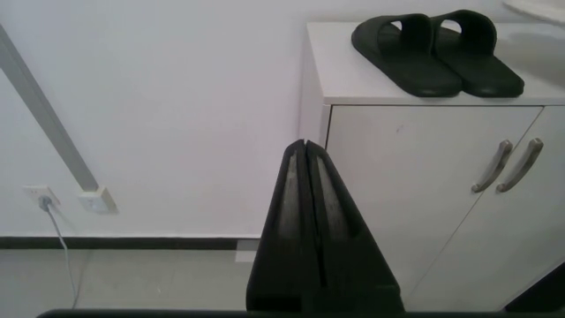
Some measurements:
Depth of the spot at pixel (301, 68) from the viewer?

Approx. 0.638 metres

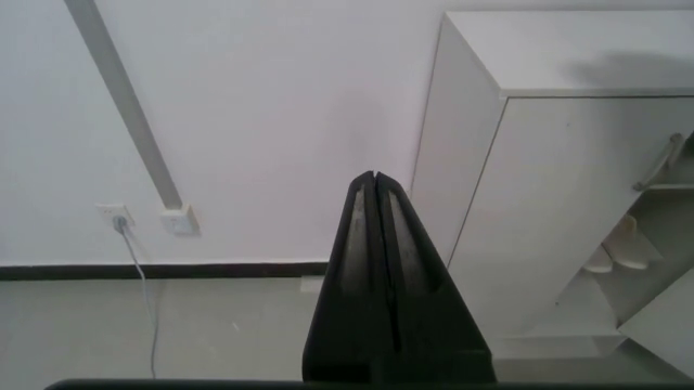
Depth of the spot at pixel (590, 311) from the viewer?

Approx. 0.958 metres

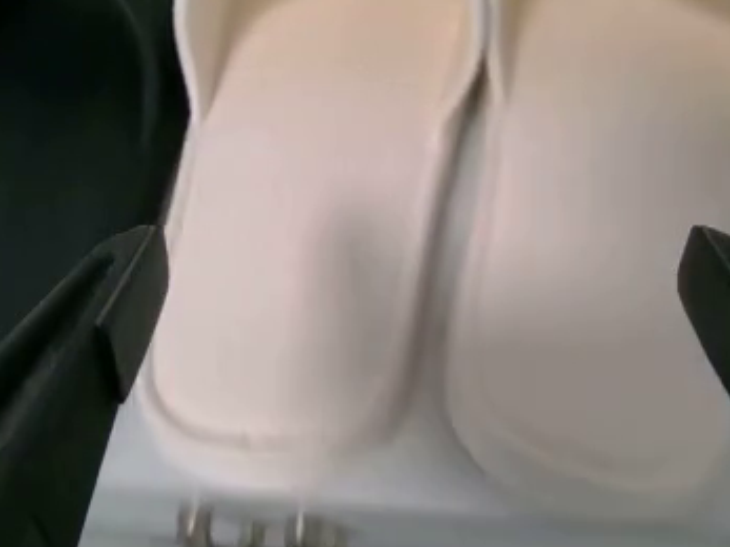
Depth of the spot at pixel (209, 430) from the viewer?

Approx. 0.198 metres

